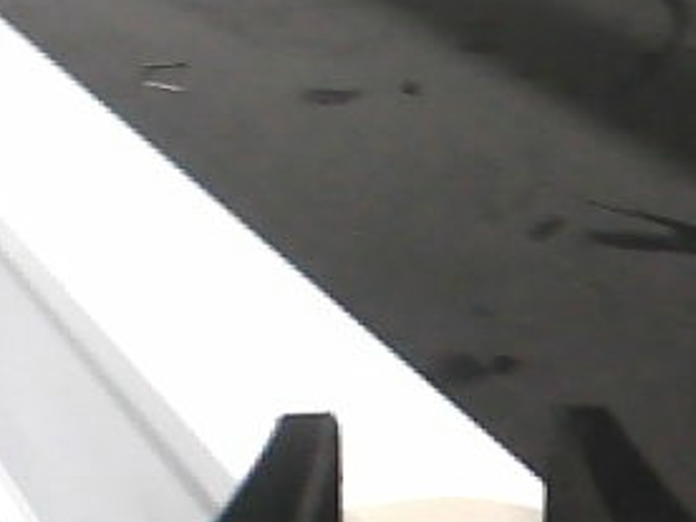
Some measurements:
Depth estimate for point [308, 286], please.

393 mm

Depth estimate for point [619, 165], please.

499 mm

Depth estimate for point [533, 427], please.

366 mm

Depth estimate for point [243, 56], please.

589 mm

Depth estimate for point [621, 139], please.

517 mm

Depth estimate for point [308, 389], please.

354 mm

